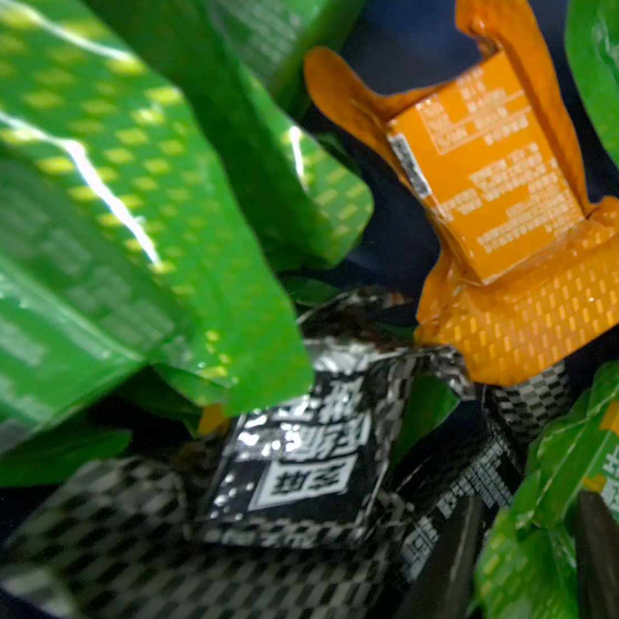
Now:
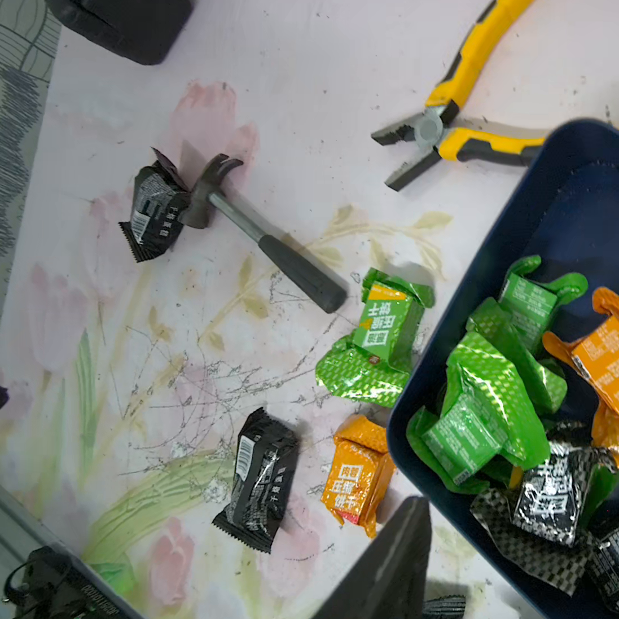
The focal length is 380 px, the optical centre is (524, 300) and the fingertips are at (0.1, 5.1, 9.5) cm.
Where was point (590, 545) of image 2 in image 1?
[397, 528]
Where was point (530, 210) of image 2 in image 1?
out of view
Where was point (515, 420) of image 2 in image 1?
[199, 279]
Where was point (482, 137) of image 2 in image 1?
out of view
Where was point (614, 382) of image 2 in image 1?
[481, 211]
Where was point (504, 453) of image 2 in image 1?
[161, 372]
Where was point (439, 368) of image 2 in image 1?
out of view
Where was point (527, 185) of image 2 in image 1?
out of view
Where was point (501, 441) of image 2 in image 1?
[145, 340]
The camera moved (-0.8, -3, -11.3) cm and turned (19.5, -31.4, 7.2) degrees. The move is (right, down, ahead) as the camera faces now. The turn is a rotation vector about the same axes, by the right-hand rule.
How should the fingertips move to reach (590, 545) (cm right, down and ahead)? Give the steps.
In image 1: (397, 528)
Lens distortion: small
Without the rotation = (397, 528) rotated by (-19.5, 31.4, -7.2) degrees = (657, 761)
Parallax in y = 761 - 545 = 216 px
Pixels from centre = 761 - 300 = 461 px
Depth = (focal length * move down - pixels from centre * move ahead) / parallax = (380 * (-3) - 461 * (-11.3)) / 216 = (-1140 - (-5209.3)) / 216 = 4069.3 / 216 = 18.8 cm
Right of the camera: about 3.3 cm
Down from the camera: about 11.3 cm
Offset = (right, down, depth) - fingertips = (3.3, 11.3, 18.8) - (0.1, 5.1, 9.5) = (3.2, 6.2, 9.3) cm
Would the fingertips close on that exact spot? no
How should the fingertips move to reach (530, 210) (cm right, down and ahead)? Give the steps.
In image 1: out of view, so can't triangulate
Depth: about 20.4 cm
Right of the camera: about 0.3 cm
Down from the camera: about -4.5 cm
Offset = (right, down, depth) - fingertips = (0.3, -4.5, 20.4) - (0.1, 5.1, 9.5) = (0.2, -9.6, 10.9) cm
Would the fingertips close on that exact spot? no
